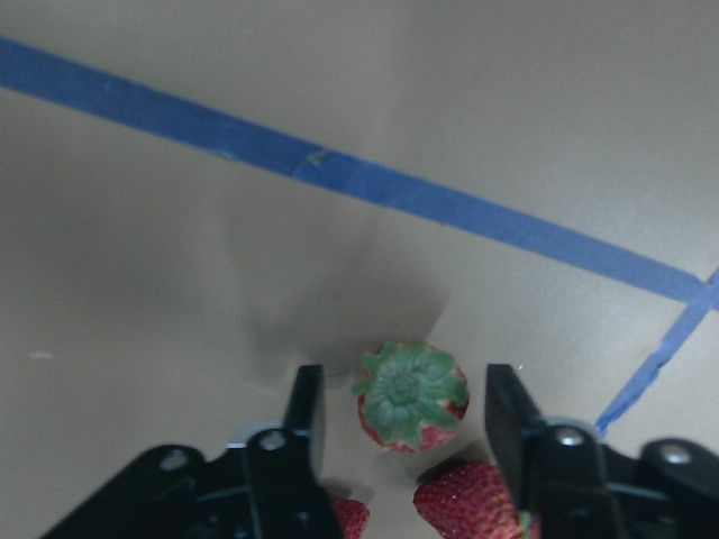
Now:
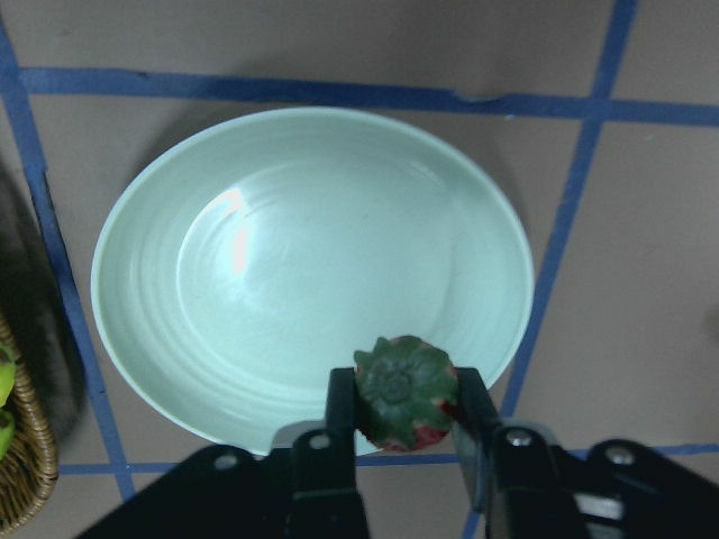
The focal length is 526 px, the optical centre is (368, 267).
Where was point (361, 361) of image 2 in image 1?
moved
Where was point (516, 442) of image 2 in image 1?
on the gripper
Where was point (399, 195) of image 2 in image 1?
out of view
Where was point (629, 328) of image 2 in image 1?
[62, 484]
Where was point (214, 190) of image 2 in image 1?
out of view
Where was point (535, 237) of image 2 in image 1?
out of view
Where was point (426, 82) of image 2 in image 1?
out of view
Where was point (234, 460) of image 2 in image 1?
on the gripper
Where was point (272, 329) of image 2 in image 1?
out of view
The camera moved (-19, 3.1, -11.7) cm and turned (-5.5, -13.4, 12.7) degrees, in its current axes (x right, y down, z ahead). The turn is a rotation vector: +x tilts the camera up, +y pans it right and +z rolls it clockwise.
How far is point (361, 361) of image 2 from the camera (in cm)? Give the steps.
Match in image 1: it moved, so can't triangulate
Depth by eye ~ 14.7 cm
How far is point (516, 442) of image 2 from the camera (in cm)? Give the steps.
Match in image 1: it moves with the camera, so can't triangulate
Depth by eye ~ 10.8 cm
